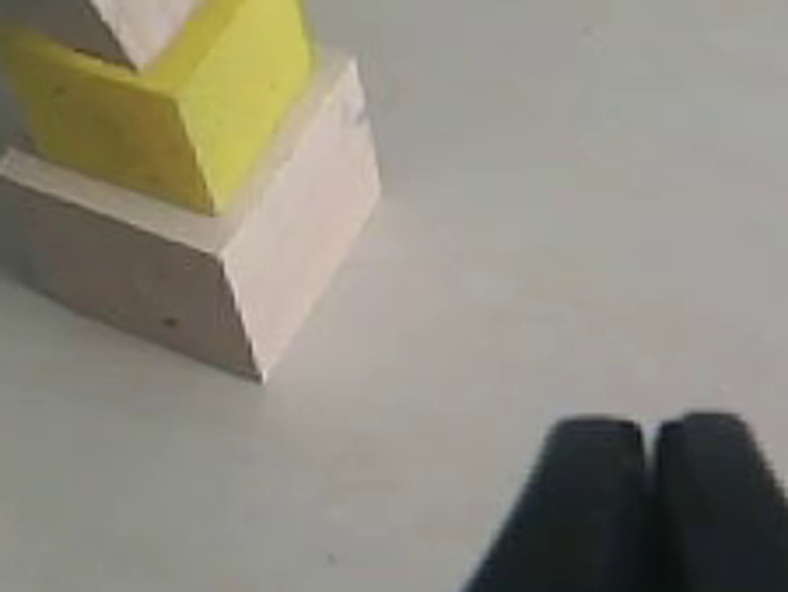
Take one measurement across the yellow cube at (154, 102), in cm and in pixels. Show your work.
Real span ~ 8.3 cm
Opposite edges: (37, 140), (315, 52)
Apparent span = sqrt((315 - 37)**2 + (140 - 52)**2) = 292 px
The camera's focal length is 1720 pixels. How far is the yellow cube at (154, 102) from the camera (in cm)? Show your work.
Distance from the camera = focal length * real span / apparent span = 1720 * 8.3 / 292 = 48.9 cm
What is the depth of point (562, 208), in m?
0.604
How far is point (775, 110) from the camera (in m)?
0.630
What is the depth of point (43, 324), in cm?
57.4
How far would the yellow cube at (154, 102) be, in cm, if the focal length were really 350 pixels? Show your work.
Distance from the camera = focal length * real span / apparent span = 350 * 8.3 / 292 = 9.9 cm
